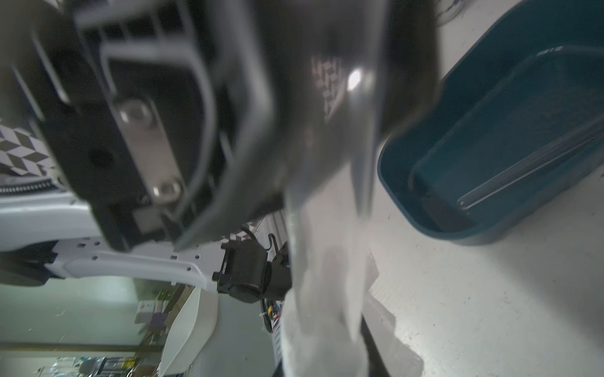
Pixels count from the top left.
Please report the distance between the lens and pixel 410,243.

Around 27.1cm.

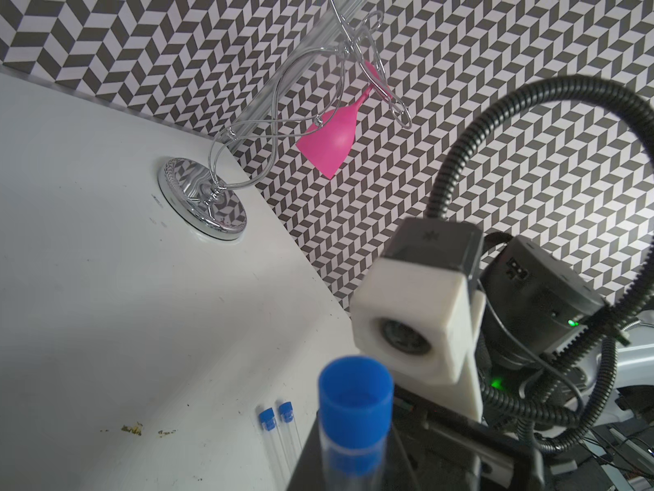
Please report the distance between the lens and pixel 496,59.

Around 57.6cm.

